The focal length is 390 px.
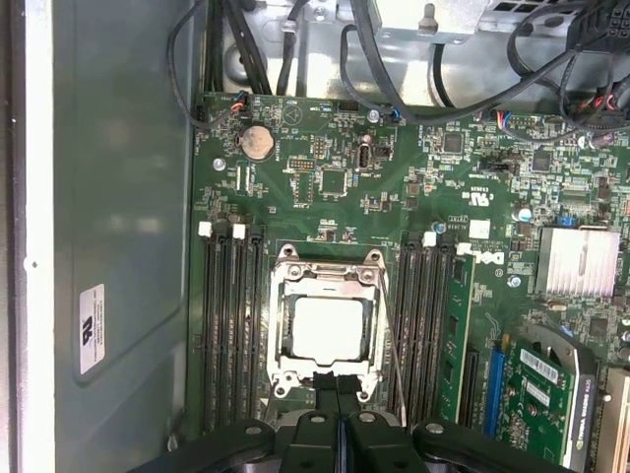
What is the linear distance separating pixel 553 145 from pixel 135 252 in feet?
0.842

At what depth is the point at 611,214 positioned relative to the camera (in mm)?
255

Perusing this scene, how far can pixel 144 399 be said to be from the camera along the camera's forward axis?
0.202m

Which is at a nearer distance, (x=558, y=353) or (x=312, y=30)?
(x=558, y=353)

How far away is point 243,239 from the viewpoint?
0.245 metres

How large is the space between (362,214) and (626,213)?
0.578ft

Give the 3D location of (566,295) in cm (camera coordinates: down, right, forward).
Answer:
(3.6, 16.9, 25.9)

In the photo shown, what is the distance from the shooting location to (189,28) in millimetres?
226

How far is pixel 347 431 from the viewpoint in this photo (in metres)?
0.111

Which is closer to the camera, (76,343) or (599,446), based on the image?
(76,343)

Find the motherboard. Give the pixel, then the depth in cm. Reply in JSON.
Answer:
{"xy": [325, 188], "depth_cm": 25.1}

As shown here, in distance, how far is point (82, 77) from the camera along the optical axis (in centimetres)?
12.7

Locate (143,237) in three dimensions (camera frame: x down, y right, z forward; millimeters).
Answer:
(-2, -82, 186)

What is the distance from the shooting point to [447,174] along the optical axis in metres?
0.251

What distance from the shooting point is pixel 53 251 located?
4.04 inches

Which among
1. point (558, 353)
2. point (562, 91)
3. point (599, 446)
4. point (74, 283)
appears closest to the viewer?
point (74, 283)

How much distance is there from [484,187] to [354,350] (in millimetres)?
135

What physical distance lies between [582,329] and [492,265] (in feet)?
0.256
